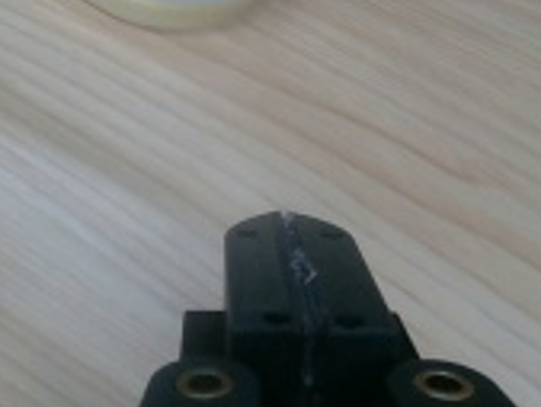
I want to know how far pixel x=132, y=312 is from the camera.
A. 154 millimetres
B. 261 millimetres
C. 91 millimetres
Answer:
A
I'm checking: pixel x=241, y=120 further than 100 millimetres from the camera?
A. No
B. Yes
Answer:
B
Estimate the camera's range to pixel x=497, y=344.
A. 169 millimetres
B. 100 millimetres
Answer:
A
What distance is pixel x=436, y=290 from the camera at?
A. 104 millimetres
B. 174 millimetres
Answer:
B
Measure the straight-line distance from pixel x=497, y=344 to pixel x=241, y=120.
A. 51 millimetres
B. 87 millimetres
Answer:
B
